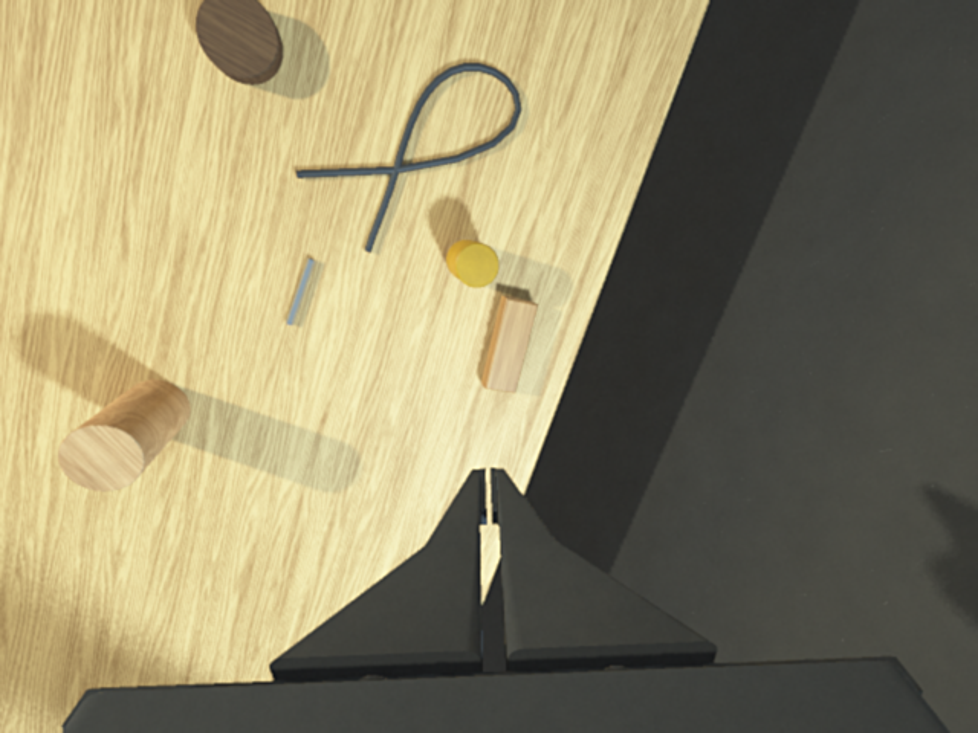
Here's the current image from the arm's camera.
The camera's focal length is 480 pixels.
gripper-frame vertical shift to the spot at pixel (595, 139) - Up by 7.4 centimetres
gripper-frame vertical shift to the cylinder @ (240, 40) - Up by 13.4 centimetres
hand lateral shift for the driver bit - Left by 14.4 centimetres
